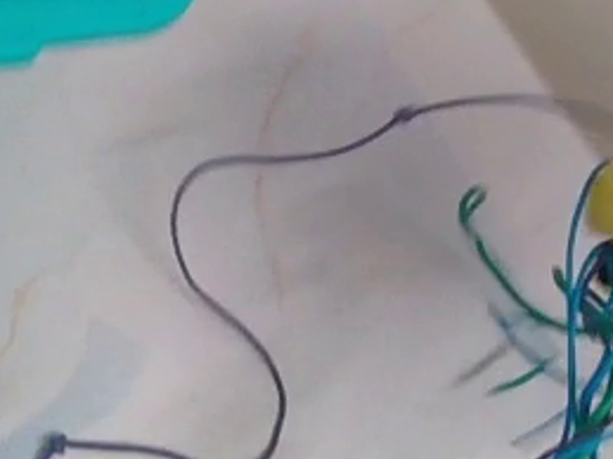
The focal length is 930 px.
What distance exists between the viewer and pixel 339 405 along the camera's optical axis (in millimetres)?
340

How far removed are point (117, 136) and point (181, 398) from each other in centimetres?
9.8

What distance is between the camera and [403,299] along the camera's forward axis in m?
0.394

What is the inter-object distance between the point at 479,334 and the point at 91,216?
19.0 cm

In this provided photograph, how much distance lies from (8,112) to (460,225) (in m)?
0.226

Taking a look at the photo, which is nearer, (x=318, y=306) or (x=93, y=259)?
(x=93, y=259)

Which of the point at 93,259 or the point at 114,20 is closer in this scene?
the point at 114,20

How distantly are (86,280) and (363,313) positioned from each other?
12.1 cm

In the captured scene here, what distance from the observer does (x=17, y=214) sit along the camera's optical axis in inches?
11.44

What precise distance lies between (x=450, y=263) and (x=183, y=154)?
143mm

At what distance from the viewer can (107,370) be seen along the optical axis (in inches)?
11.19

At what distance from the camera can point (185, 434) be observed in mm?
291

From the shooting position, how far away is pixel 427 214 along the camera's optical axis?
0.436 m

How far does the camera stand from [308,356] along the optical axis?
1.121ft

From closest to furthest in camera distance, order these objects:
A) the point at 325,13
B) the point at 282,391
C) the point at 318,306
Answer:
the point at 282,391 → the point at 318,306 → the point at 325,13

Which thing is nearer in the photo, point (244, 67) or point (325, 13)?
point (244, 67)

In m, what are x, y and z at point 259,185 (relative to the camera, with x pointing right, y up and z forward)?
(-0.019, 0.017, 0.369)

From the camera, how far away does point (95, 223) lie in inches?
12.15

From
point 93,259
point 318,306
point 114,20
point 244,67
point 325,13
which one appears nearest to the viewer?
point 114,20

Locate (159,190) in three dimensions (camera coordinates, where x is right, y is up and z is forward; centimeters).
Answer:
(-5.3, 1.4, 33.4)

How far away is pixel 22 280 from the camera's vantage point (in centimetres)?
28.0

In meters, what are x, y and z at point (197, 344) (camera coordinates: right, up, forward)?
(-0.036, -0.038, 0.312)

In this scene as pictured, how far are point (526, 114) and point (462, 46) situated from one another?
56mm
